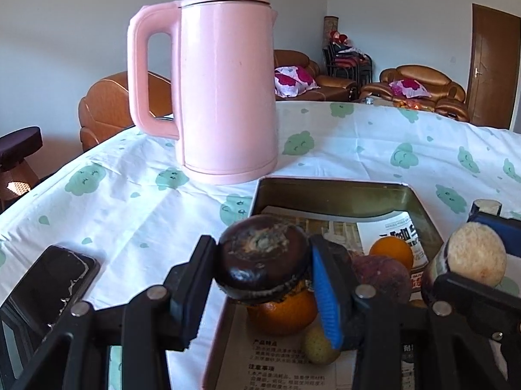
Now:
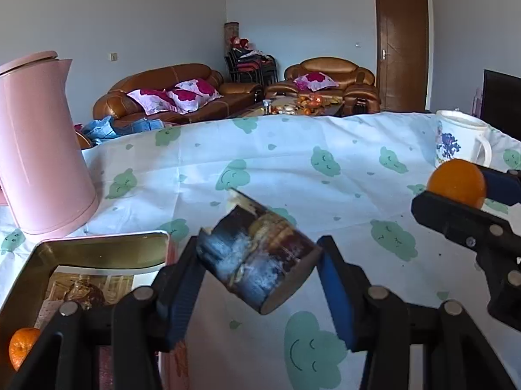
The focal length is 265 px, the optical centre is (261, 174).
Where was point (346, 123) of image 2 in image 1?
[481, 132]
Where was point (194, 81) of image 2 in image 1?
[294, 68]
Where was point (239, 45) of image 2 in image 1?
[338, 40]
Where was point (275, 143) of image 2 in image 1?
[432, 136]
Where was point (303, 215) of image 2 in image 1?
[468, 197]
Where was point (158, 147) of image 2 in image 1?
[334, 118]
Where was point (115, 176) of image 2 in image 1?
[290, 135]
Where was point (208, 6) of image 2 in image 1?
out of view
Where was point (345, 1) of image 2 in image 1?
[443, 12]
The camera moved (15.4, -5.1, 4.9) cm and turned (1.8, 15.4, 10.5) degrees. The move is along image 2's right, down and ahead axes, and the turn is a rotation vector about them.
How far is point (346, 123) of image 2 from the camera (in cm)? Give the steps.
In image 1: (481, 132)
Lens distortion: too large to triangulate
Estimated depth ≈ 45.1 cm
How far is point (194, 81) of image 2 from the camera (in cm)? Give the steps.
In image 1: (294, 68)
Lens distortion: too large to triangulate
Estimated depth ≈ 295.8 cm
